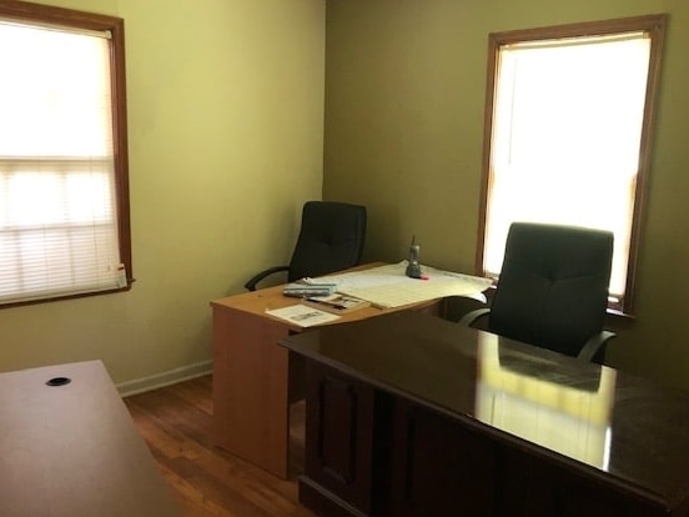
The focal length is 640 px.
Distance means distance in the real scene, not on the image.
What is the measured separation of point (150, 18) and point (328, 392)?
2.35 m

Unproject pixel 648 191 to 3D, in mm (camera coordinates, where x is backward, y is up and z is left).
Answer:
(-2959, 312, -1422)

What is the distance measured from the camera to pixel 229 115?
13.1 feet

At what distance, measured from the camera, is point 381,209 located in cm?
420

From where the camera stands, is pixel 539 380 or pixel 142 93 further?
pixel 142 93

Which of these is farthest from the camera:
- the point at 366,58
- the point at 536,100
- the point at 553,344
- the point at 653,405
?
the point at 366,58

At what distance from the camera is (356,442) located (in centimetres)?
235

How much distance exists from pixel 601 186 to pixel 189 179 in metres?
2.31

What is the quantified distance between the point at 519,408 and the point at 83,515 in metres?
1.14

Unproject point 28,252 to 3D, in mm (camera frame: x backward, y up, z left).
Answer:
(-3290, 28, 1601)

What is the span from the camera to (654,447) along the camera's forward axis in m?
1.54

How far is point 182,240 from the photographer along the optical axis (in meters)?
3.89

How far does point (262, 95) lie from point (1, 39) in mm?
1526

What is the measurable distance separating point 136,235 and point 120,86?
811mm

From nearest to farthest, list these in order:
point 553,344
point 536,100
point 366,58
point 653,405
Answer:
point 653,405
point 553,344
point 536,100
point 366,58

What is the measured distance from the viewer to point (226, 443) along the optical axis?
3.13 metres

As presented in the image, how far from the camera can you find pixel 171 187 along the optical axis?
149 inches

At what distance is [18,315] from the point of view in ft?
10.9

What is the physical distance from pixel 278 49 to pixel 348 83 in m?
0.50

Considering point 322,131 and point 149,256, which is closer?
point 149,256

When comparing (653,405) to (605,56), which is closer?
(653,405)

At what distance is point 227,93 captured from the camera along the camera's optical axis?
13.0 ft

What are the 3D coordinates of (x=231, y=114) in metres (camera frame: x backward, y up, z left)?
(-4.00, 0.89, 0.70)
